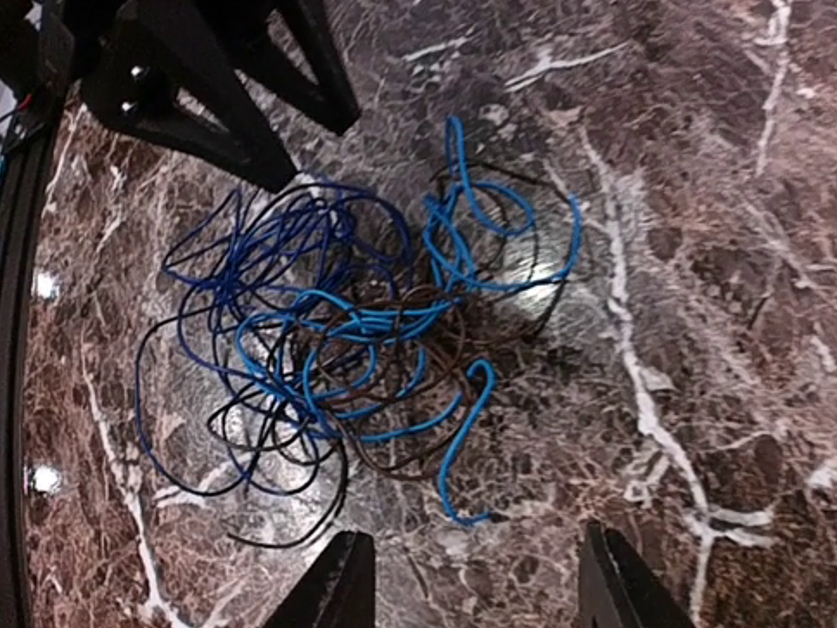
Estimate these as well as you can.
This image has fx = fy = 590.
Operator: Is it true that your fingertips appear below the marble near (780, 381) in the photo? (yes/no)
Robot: Yes
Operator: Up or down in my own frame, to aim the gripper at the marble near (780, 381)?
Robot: down
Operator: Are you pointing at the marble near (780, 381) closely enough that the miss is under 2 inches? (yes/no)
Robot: No
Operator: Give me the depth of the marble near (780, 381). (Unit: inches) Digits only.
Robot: 7.8
